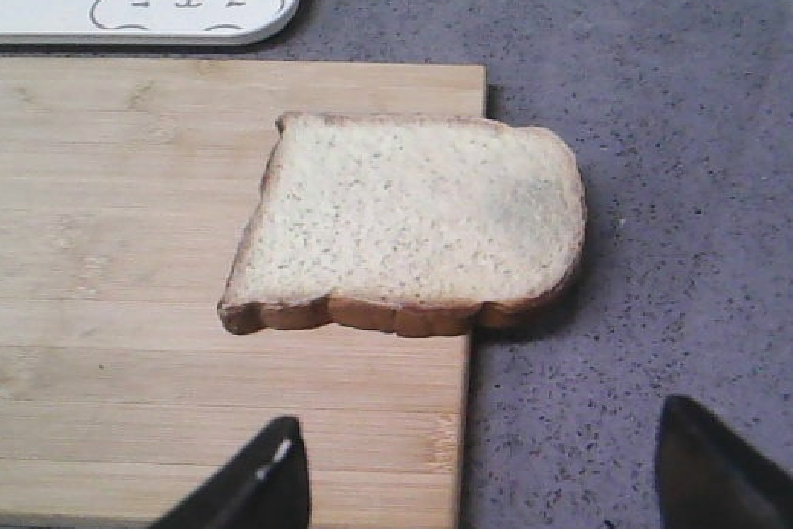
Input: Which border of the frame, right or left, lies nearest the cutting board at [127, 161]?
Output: Left
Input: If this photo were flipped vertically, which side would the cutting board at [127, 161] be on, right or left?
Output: Left
